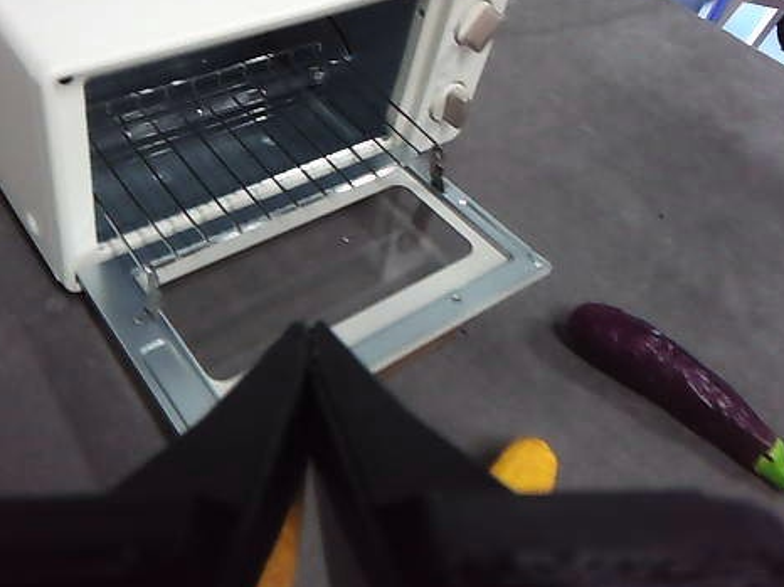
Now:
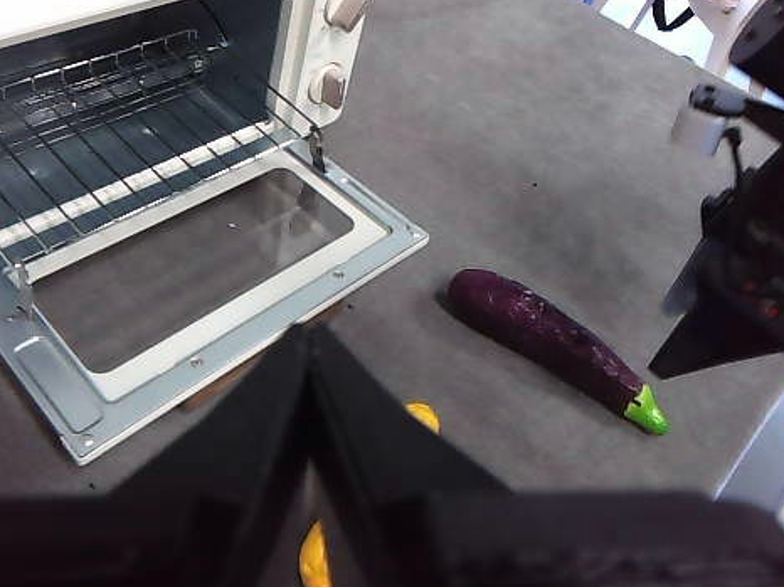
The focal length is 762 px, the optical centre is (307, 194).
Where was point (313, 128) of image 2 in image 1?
[435, 147]
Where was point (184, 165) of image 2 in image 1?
[304, 177]
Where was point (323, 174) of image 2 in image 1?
[442, 194]
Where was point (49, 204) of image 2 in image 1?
[176, 208]
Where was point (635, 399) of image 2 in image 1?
[766, 453]
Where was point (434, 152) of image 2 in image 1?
[554, 176]
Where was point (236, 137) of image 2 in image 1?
[355, 151]
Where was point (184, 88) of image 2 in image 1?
[304, 99]
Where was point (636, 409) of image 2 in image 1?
[768, 464]
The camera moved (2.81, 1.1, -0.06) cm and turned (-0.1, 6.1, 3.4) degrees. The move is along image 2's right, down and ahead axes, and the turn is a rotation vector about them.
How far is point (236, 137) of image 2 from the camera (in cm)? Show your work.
In image 1: (355, 151)
Lens distortion: small
Corrected for the turn = (355, 151) rotated by (0.1, -6.1, -3.4) degrees = (271, 149)
Disparity in x = 271 - 236 = 35 px
Pixels from centre = 271 - 307 = -36 px
Depth = (focal length * move right - pixels from centre * move ahead) / disparity = (762 * 2.81 - (-36) * (-0.06)) / 35 = (2141.22 - 2.16) / 35 = 2139.06 / 35 = 61.1 cm
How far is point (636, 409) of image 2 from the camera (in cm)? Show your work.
In image 1: (768, 464)
Lens distortion: small
Corrected for the turn = (768, 464) rotated by (0.1, -6.1, -3.4) degrees = (677, 423)
Disparity in x = 677 - 636 = 41 px
Pixels from centre = 677 - 307 = 370 px
Depth = (focal length * move right - pixels from centre * move ahead) / disparity = (762 * 2.81 - 370 * (-0.06)) / 41 = (2141.22 - (-22.2)) / 41 = 2163.42 / 41 = 52.8 cm
